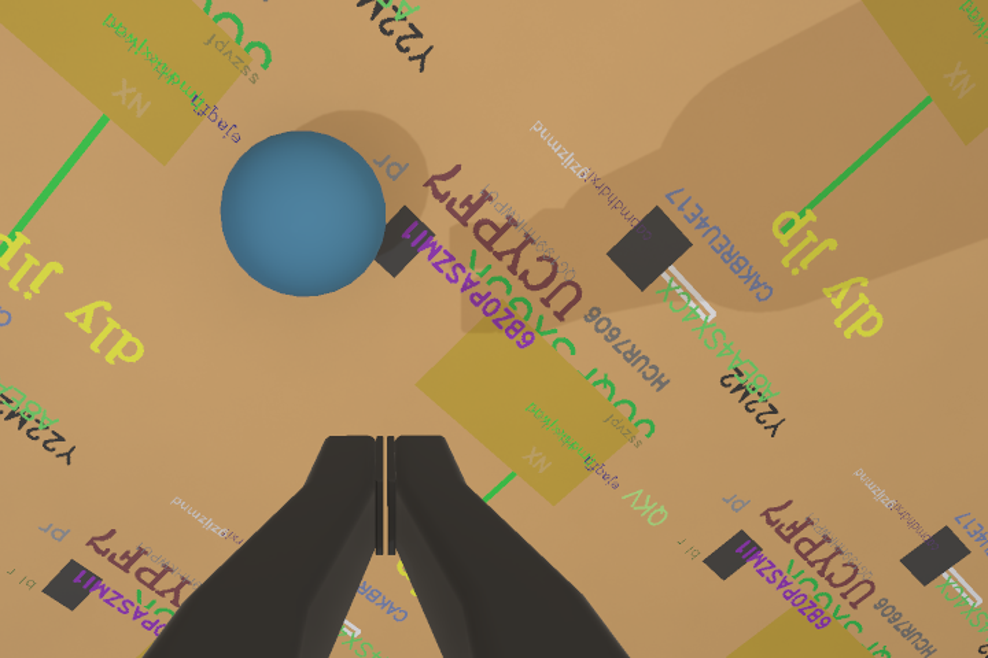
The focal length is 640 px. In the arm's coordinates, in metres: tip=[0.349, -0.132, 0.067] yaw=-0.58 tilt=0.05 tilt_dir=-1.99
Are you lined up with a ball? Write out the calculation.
Ball: pixel (302, 213)
Going straight down, the gripper lands at: (383, 348)
Gap right in the image ≈ -0.017 m
Gap up in the image ≈ 0.045 m
Image right, in the arm's axes = (cos(yaw), sin(yaw)) = (cos(-0.58), sin(-0.58)) = (0.836, -0.548)
Image up, in the arm's axes = (-sin(yaw), cos(yaw)) = (0.548, 0.836)
Move = gap right × image right + gap up × image up = -0.017 × (0.836, -0.548) + 0.045 × (0.548, 0.836) = (0.010, 0.047) m
Target = tip + move = (0.349, -0.132) + (0.010, 0.047) = (0.359, -0.085) m
Distance to move = √(0.010² + 0.047²) = 0.048 m
Lined up (within 0.02 m)? 0.048 ≥ 0.02, so no
